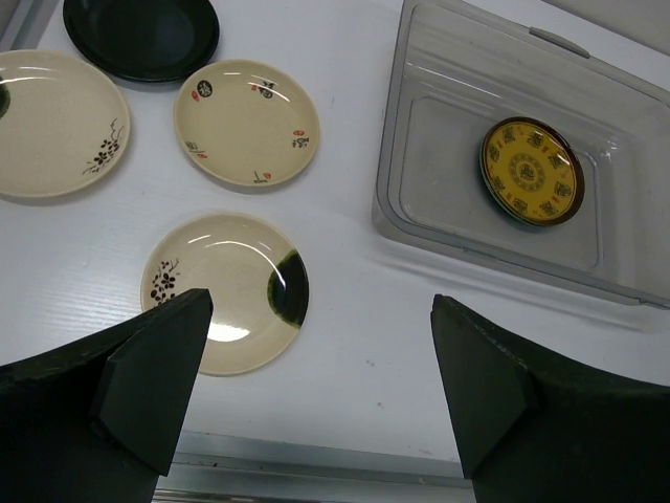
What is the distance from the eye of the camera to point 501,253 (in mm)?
394

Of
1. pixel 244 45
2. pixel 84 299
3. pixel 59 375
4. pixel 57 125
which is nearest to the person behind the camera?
pixel 59 375

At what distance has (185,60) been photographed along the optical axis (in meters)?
0.44

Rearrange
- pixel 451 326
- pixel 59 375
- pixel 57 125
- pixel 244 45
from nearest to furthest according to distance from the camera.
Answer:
pixel 59 375 < pixel 451 326 < pixel 57 125 < pixel 244 45

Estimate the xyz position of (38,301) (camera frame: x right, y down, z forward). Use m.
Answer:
(-0.254, 0.039, 0.348)

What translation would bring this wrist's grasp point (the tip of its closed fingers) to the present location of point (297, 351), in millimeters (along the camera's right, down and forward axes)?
(-30, 77, 250)

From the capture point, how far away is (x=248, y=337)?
1.275 feet

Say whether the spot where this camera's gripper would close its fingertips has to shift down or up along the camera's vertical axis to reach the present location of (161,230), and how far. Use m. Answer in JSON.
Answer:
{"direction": "up", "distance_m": 0.041}

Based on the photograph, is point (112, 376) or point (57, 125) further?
point (57, 125)

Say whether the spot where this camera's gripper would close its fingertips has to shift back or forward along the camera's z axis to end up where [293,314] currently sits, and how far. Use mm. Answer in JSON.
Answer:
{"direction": "forward", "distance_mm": 251}

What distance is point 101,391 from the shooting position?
82 millimetres

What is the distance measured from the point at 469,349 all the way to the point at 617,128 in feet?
2.23

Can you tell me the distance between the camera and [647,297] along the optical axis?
462 mm

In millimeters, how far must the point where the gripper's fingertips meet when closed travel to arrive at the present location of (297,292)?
259

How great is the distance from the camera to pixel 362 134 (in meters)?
0.49

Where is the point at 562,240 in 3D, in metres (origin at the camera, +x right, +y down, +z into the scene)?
(0.297, -0.019, 0.532)

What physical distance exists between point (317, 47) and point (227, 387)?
404mm

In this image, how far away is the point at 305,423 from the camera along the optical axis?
38.4 centimetres

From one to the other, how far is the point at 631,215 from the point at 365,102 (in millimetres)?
417

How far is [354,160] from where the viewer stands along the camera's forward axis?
1.555 ft

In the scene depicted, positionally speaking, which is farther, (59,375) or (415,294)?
(415,294)

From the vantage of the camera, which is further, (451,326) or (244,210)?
(244,210)

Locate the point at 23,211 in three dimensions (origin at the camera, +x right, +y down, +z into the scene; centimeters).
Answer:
(-27.8, -3.9, 36.3)

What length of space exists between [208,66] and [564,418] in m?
0.47

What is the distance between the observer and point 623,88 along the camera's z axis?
54.7 cm

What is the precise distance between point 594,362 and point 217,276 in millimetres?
453

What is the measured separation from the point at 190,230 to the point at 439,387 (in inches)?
11.77
